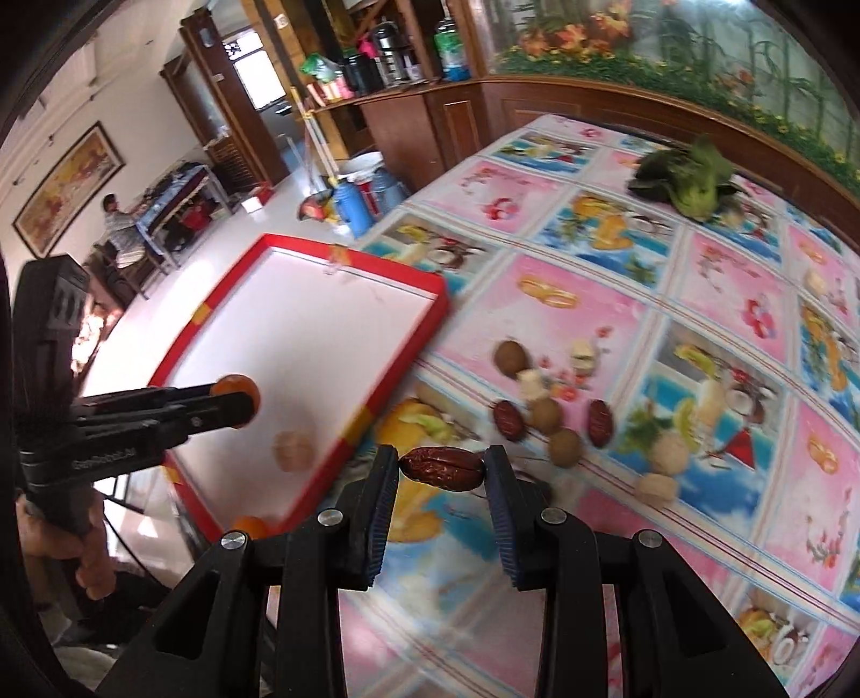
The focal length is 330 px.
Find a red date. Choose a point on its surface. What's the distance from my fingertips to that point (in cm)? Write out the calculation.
Where the fingertips would meet: at (441, 460), depth ≈ 12.9 cm
Red date: at (442, 469), depth ≈ 11.6 cm
Ahead = object depth − fingertip depth = 11.6 − 12.9 = -1.3 cm
Right of the fingertips ≈ 0.0 cm
Down from the fingertips ≈ -0.1 cm
Distance = √(ahead² + right² + down²) = √((-1.3)² + 0.0² + (-0.1)²) = 1.3 cm
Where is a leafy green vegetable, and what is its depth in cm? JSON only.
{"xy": [693, 186], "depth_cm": 22.6}
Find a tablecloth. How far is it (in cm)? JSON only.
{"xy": [580, 301], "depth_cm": 24.1}
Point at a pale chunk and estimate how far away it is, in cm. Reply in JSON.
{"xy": [293, 451], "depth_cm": 19.6}
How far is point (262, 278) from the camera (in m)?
0.332
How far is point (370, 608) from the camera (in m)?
0.160
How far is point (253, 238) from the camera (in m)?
2.231
